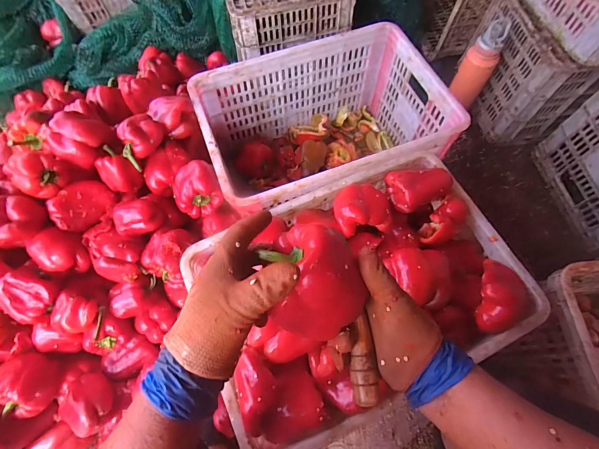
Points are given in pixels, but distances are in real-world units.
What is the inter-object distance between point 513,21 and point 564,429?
933 mm

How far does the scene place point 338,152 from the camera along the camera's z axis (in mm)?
905

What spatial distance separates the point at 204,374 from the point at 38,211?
0.588 meters

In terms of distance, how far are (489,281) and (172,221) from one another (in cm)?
58.4

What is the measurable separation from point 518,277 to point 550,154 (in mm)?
562

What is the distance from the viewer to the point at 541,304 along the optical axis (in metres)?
0.512

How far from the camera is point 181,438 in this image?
23.9 cm

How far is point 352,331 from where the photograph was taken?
32.4 centimetres

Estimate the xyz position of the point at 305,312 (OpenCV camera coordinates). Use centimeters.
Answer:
(0.5, 7.6, 28.4)

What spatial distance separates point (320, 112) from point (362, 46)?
0.206 metres

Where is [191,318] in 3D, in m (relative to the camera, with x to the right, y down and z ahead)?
(-0.081, 0.071, 0.247)

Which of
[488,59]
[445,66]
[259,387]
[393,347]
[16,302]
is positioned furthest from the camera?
[445,66]

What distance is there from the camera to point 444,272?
0.512 meters

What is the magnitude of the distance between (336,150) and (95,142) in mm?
572

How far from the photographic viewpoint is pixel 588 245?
0.833 meters

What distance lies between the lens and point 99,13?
1058 mm

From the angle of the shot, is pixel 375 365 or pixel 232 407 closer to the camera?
pixel 375 365

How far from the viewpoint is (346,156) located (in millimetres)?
898

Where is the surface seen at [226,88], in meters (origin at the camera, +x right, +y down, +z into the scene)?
(-0.171, -0.318, 0.768)

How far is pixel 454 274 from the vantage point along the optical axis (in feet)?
1.826

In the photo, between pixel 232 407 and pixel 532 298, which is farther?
pixel 532 298

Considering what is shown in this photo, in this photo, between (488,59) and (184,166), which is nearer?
(184,166)

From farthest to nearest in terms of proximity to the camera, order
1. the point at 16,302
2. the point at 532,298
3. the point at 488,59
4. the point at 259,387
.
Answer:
the point at 488,59, the point at 16,302, the point at 532,298, the point at 259,387
